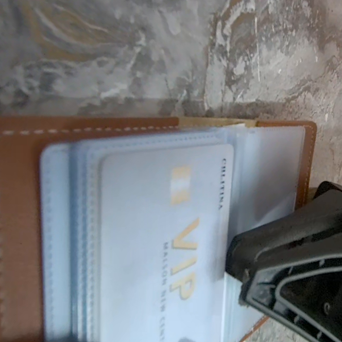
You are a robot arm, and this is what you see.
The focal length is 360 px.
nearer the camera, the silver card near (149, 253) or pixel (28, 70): pixel (28, 70)
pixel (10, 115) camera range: 3.7 inches
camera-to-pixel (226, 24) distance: 5.5 inches
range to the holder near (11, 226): 3.6 inches
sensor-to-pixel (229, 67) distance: 5.8 inches
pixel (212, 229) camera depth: 5.3 inches
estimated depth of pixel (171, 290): 4.9 inches
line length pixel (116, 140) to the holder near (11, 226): 1.1 inches
